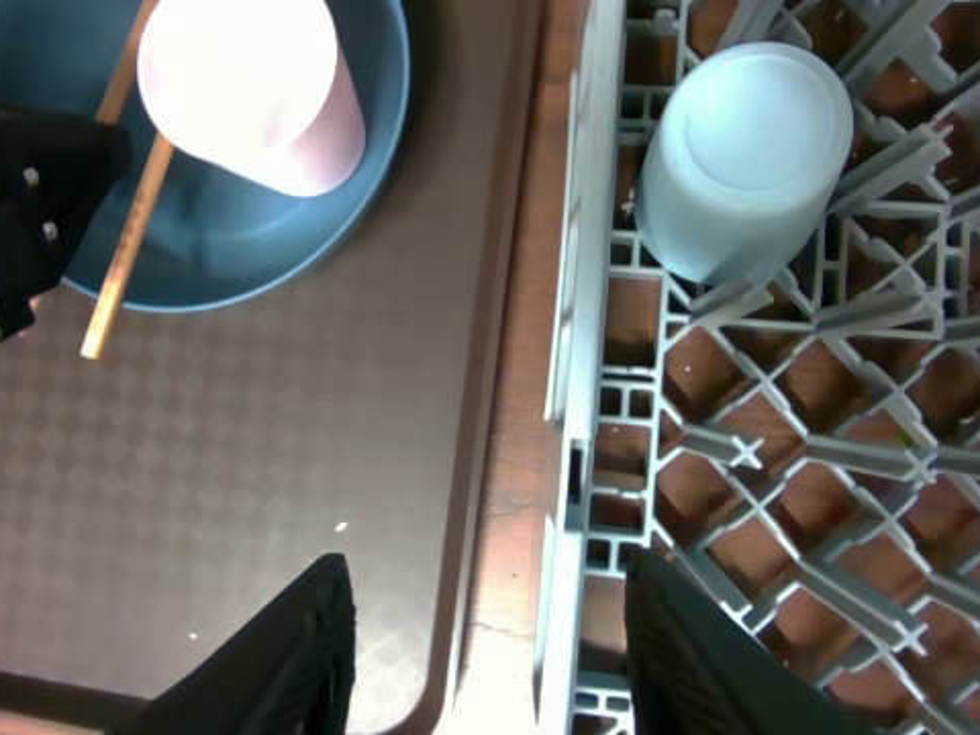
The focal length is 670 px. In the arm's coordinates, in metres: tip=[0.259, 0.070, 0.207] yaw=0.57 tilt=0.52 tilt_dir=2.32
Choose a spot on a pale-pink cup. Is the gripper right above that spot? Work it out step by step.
Pale-pink cup: pixel (246, 82)
Going straight down, the gripper lands at: (522, 478)
Gap right in the image ≈ -0.098 m
Gap up in the image ≈ 0.149 m
Image right, in the arm's axes = (cos(yaw), sin(yaw)) = (cos(0.57), sin(0.57)) = (0.842, 0.540)
Image up, in the arm's axes = (-sin(yaw), cos(yaw)) = (-0.540, 0.842)
Move = gap right · image right + gap up · image up = -0.098 · (0.842, 0.540) + 0.149 · (-0.540, 0.842) = (-0.163, 0.073) m
Target = tip + move = (0.259, 0.070) + (-0.163, 0.073) = (0.096, 0.143) m
Length of the move = √((-0.163)² + 0.073²) = 0.179 m
Lined up (within 0.02 m)? 0.179 ≥ 0.02, so no
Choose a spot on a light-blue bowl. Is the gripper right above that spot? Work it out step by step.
Light-blue bowl: pixel (237, 235)
Going straight down, the gripper lands at: (522, 478)
Gap right in the image ≈ -0.141 m
Gap up in the image ≈ 0.116 m
Image right, in the arm's axes = (cos(yaw), sin(yaw)) = (cos(0.57), sin(0.57)) = (0.842, 0.540)
Image up, in the arm's axes = (-sin(yaw), cos(yaw)) = (-0.540, 0.842)
Move = gap right · image right + gap up · image up = -0.141 · (0.842, 0.540) + 0.116 · (-0.540, 0.842) = (-0.181, 0.022) m
Target = tip + move = (0.259, 0.070) + (-0.181, 0.022) = (0.078, 0.092) m
Length of the move = √((-0.181)² + 0.022²) = 0.182 m
Lined up (within 0.02 m)? 0.182 ≥ 0.02, so no
